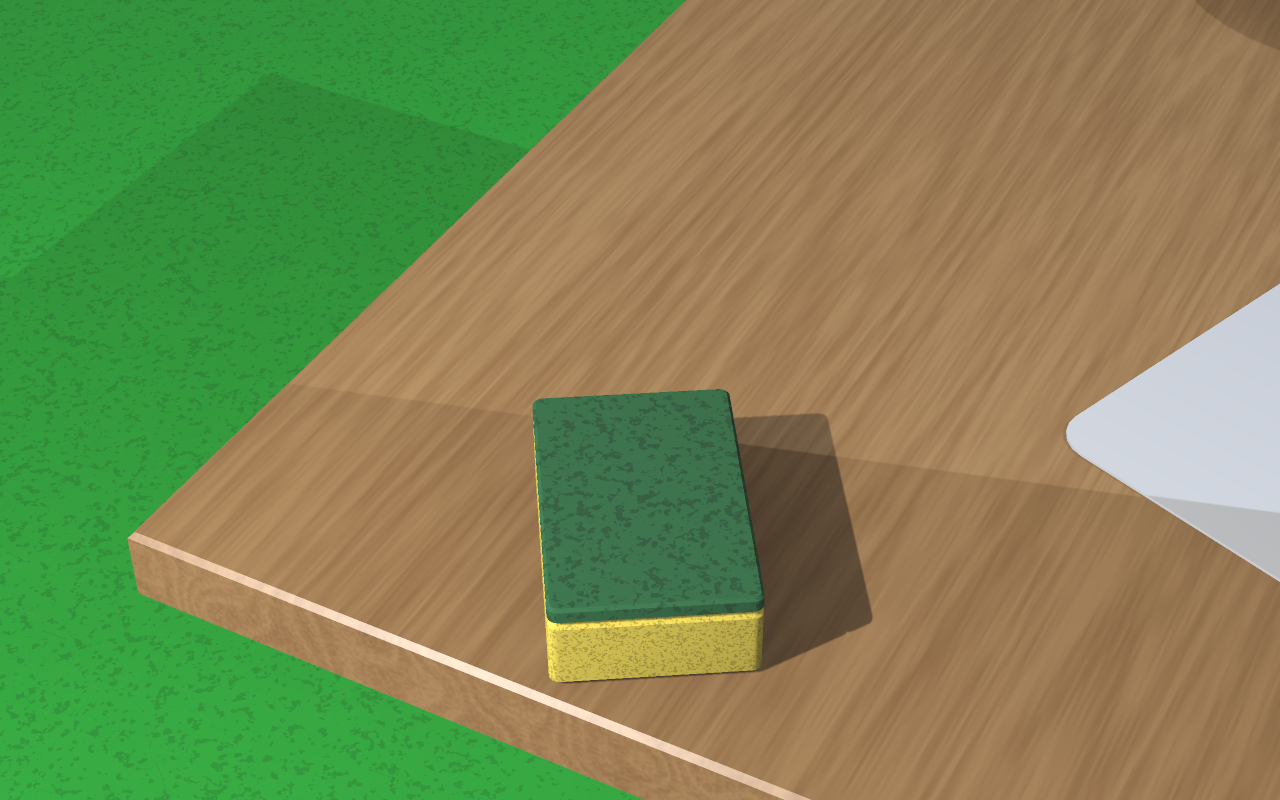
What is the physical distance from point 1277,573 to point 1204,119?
27.2cm

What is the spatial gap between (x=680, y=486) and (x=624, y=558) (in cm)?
3.7

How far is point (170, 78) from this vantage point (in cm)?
253.5

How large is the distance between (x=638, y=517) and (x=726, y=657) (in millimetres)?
51

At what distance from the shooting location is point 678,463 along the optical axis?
0.697 m

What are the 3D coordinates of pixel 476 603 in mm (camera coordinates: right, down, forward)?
(-51, 64, 694)

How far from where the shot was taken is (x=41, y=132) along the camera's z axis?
8.028 ft

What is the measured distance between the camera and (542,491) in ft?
2.253

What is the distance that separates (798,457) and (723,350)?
0.063m

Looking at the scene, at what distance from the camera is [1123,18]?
976 mm

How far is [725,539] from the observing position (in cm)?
66.9

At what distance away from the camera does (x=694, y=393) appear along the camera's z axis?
724 mm

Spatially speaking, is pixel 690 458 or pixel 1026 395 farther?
pixel 1026 395

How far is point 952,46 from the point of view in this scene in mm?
958

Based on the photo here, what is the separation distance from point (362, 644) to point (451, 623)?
0.029 metres

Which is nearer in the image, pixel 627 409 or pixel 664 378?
pixel 627 409

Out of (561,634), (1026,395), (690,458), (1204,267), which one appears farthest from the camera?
(1204,267)

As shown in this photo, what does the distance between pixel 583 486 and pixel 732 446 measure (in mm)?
51

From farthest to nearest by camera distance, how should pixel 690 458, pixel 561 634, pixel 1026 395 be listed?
pixel 1026 395, pixel 690 458, pixel 561 634

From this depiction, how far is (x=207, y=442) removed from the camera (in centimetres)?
203.7

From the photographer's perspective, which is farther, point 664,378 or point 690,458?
point 664,378

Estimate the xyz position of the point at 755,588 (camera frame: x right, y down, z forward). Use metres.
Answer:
(0.034, 0.056, 0.653)

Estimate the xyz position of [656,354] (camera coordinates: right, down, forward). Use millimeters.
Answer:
(6, -16, 791)
